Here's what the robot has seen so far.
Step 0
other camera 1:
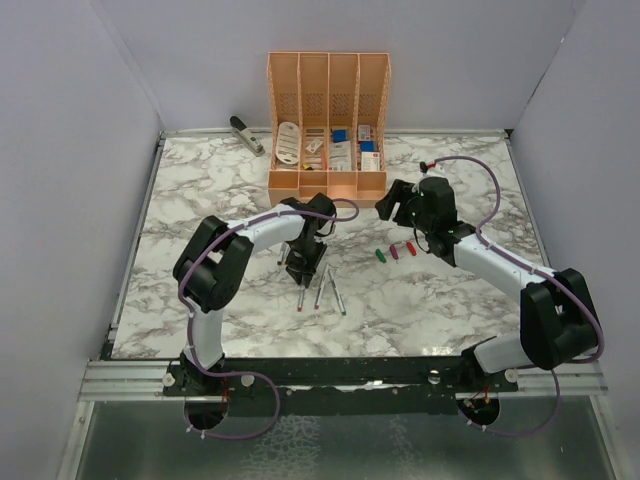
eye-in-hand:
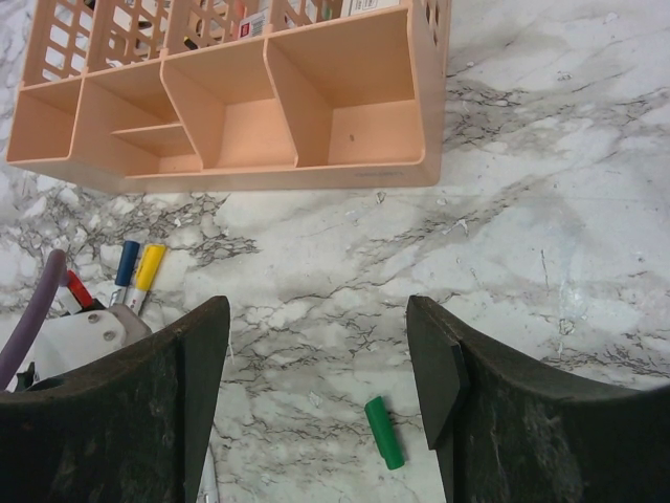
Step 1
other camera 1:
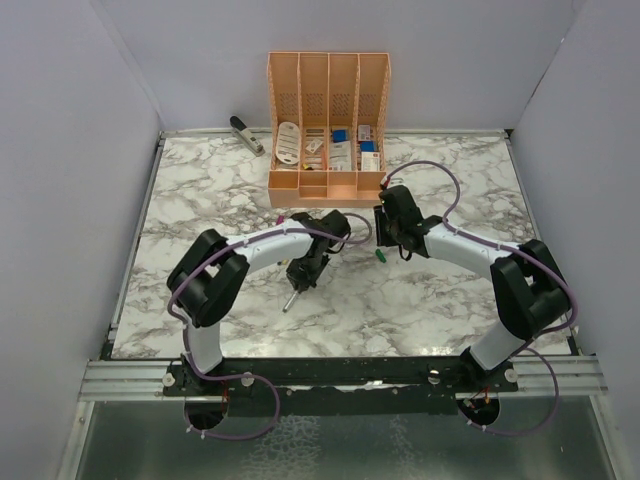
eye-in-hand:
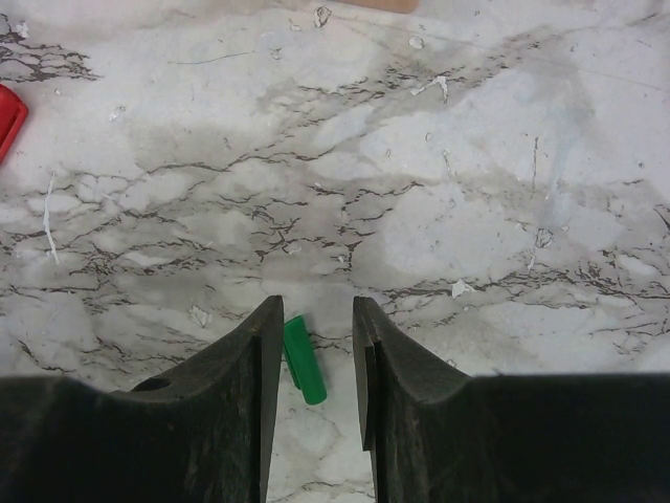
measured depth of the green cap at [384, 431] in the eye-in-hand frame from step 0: 0.248 m.
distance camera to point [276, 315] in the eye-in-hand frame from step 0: 0.302 m.
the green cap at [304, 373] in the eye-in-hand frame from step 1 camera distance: 0.189 m.
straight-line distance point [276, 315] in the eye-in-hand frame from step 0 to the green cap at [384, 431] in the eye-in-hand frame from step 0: 0.111 m.
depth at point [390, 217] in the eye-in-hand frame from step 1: 0.185 m.
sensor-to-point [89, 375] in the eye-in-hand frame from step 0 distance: 0.080 m.
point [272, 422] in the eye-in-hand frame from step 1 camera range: 0.125 m.
